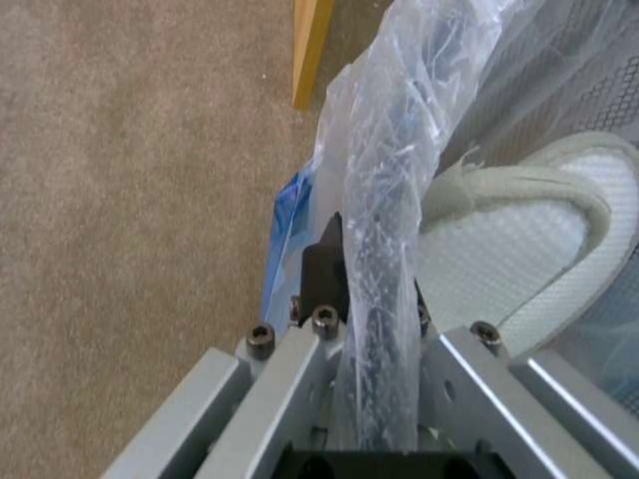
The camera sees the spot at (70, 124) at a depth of 46.7 centimeters.
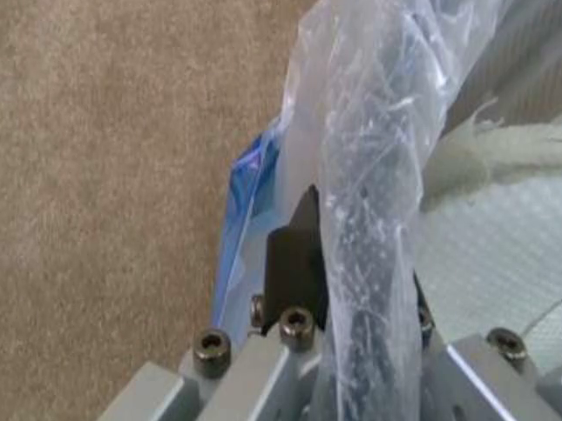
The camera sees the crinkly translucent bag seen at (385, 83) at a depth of 10.3 centimeters.
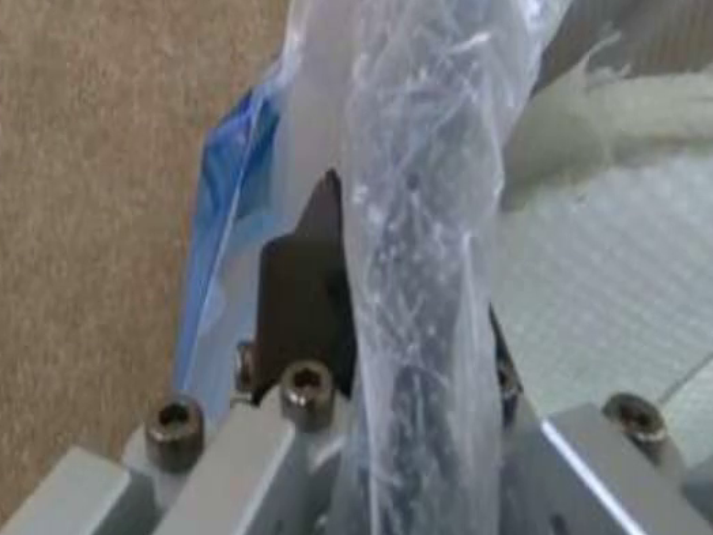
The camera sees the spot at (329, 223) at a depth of 13.1 centimeters.
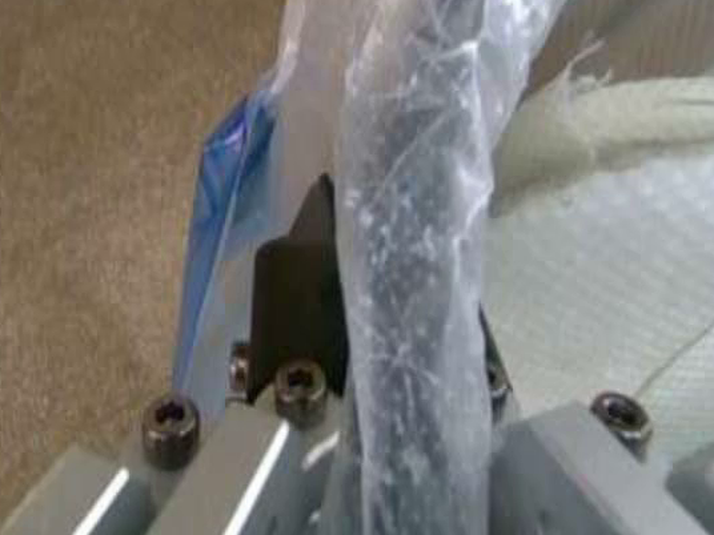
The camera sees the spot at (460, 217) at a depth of 10.5 centimeters.
